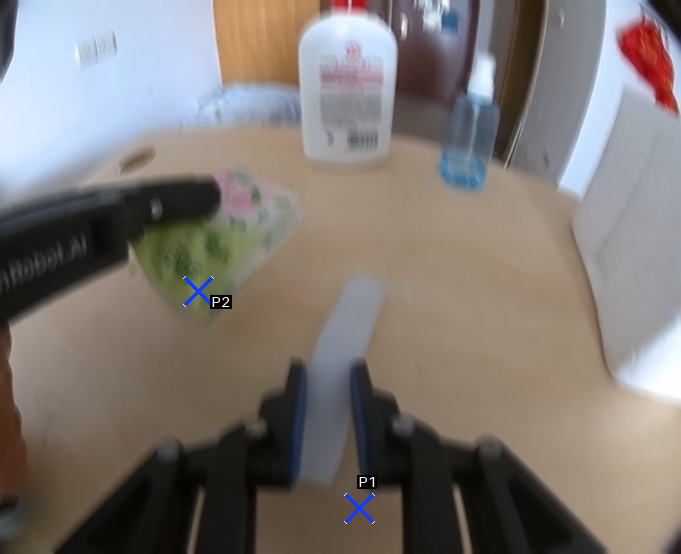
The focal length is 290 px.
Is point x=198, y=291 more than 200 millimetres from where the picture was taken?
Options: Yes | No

No

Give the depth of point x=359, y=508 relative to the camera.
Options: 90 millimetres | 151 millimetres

90 millimetres

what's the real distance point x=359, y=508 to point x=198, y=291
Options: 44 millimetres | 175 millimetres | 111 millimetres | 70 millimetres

111 millimetres

